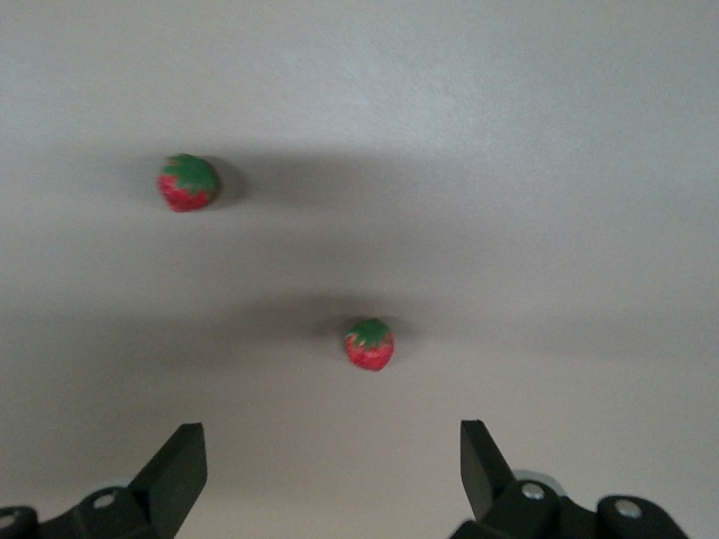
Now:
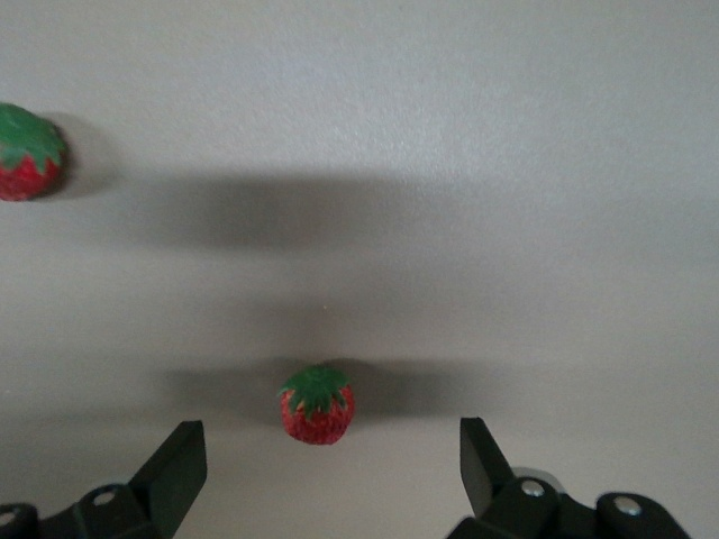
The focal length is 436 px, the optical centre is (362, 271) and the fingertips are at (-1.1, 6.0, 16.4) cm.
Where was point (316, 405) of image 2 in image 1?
[370, 345]
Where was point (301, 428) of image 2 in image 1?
[360, 359]
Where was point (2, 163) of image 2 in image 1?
[189, 193]
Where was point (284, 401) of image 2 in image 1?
[350, 341]
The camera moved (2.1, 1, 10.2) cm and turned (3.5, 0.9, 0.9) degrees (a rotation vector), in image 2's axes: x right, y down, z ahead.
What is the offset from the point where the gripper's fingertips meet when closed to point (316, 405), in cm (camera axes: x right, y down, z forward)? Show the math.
In image 1: (370, 345)
Lens distortion: small
Without the rotation = (370, 345) rotated by (-3.5, -0.9, -0.9) degrees = (365, 373)
Parallax in x = 365 − 316 = 49 px
Pixels from centre = 365 − 362 = 3 px
Depth = (focal length × move right − pixels from centre × move ahead) / parallax = (436 × 2.1 − 3 × 10.2) / 49 = (915.6 − 30.6) / 49 = 885 / 49 = 18.1 cm
Right of the camera = (x − centre x) × depth / focal length = (316 − 362) × 18.1 / 436 = -1.9 cm
Down from the camera = (y − centre y) × depth / focal length = (405 − 271) × 18.1 / 436 = 5.6 cm
From the fingertips = (right, down, depth) − fingertips = (-1.9, 5.6, 18.1) − (-1.1, 6.0, 16.4) = (-0.8, -0.4, 1.7) cm
Between the fingers? no
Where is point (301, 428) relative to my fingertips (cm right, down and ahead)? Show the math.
In image 1: (360, 359)
Lens distortion: small
Without the rotation = (360, 359) rotated by (-3.5, -0.9, -0.9) degrees = (355, 387)
Parallax in x = 355 − 301 = 54 px
Pixels from centre = 355 − 362 = -7 px
Depth = (focal length × move right − pixels from centre × move ahead) / parallax = (436 × 2.1 − (-7) × 10.2) / 54 = (915.6 − (-71.4)) / 54 = 987 / 54 = 18.3 cm
Right of the camera = (x − centre x) × depth / focal length = (301 − 362) × 18.3 / 436 = -2.6 cm
Down from the camera = (y − centre y) × depth / focal length = (428 − 271) × 18.3 / 436 = 6.6 cm
From the fingertips = (right, down, depth) − fingertips = (-2.6, 6.6, 18.3) − (-1.1, 6.0, 16.4) = (-1.5, 0.6, 1.9) cm
Between the fingers? no
